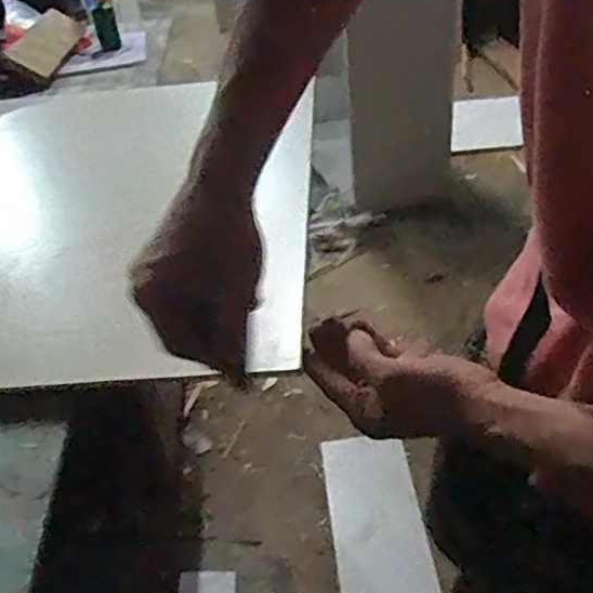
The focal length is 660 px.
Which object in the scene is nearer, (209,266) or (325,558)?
(209,266)

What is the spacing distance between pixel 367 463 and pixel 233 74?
113.7 cm

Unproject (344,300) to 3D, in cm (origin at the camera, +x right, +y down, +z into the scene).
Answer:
(14.4, 1.1, 195.8)

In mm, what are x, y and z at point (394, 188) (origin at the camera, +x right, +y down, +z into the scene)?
(337, -369, 2261)

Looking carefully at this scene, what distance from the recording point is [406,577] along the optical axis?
3.966ft

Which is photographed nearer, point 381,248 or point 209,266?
point 209,266

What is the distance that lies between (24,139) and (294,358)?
2.234 feet

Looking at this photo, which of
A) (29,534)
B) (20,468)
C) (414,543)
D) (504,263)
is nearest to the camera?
(29,534)

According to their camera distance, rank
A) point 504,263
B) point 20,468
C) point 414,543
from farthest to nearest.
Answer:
point 504,263 → point 414,543 → point 20,468

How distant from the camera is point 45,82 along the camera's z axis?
1.192 metres

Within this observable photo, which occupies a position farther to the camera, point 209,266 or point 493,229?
point 493,229

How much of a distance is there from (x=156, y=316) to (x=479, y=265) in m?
1.713

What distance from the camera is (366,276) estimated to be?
2034mm

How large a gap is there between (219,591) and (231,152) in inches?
41.82

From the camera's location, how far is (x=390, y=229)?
86.46 inches

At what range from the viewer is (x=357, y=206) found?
7.374 feet

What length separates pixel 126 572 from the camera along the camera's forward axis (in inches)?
50.32

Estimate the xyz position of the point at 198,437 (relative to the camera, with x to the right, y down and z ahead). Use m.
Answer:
(-0.224, 0.325, 1.530)

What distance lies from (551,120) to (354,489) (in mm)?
1166

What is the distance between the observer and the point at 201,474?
146.9 cm

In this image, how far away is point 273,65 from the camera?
15.81 inches

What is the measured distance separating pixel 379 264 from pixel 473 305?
1.097 feet

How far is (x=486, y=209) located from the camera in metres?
2.224
